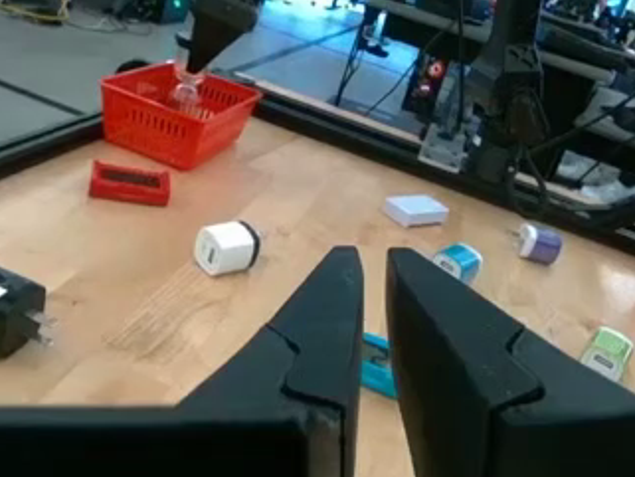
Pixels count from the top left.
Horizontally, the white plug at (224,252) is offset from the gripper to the left.
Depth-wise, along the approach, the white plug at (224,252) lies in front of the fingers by 28.7 cm.
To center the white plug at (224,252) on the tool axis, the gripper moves 7.0 cm to the left and 15.1 cm down.
